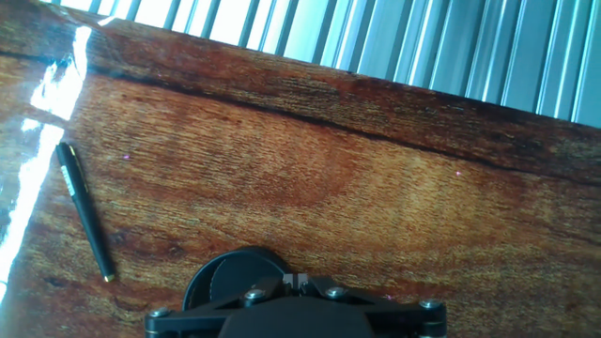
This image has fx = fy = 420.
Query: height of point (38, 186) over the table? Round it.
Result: 0 in
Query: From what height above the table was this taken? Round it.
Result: 17 in
